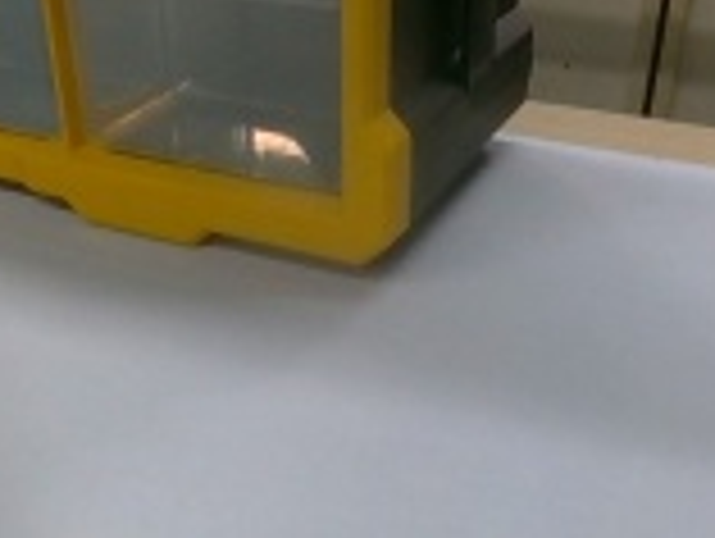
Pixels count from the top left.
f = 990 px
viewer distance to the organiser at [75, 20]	35.3 cm
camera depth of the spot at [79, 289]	33.3 cm
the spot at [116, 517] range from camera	23.6 cm
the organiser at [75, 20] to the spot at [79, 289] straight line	9.7 cm
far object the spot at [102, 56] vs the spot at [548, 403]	the spot at [102, 56]
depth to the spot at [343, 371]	29.2 cm
